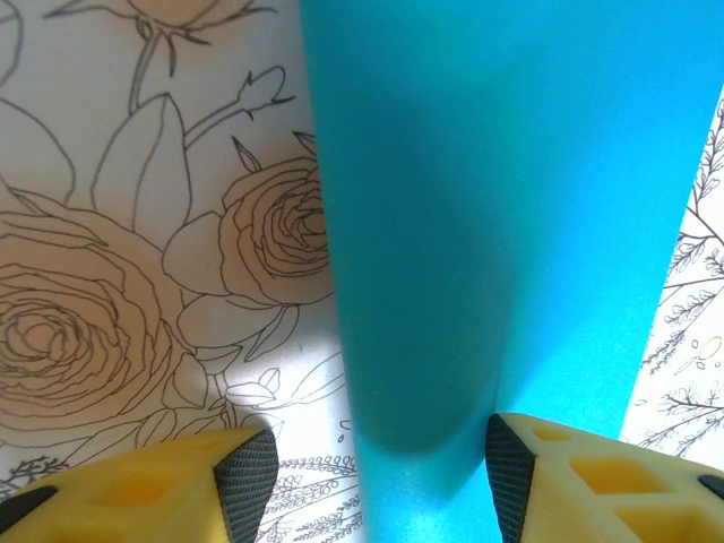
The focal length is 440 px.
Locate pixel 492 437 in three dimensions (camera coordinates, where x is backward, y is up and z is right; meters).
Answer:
(-0.089, -0.034, 0.026)

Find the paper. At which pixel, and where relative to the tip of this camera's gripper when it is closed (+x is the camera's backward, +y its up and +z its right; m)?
[498, 204], offset (0.013, 0.047, 0.022)

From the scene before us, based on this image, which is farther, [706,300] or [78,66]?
[706,300]

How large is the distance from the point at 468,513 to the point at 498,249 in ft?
0.253

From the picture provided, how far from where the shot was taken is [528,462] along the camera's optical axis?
0.231ft

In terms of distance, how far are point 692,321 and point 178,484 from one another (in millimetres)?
139

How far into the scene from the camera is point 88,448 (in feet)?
0.252

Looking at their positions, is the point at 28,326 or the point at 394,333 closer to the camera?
the point at 28,326

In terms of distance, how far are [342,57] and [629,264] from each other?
8.3cm

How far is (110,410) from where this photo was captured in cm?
7.5

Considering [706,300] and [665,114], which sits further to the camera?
[706,300]

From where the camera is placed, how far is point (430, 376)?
3.60 inches

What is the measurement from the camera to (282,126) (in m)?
0.065

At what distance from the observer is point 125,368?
0.239ft

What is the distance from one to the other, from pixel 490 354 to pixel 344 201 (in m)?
0.048

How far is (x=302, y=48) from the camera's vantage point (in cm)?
6.1

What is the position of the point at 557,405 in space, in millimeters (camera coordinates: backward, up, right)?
(-116, -35, 51)

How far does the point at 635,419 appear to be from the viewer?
0.141 m
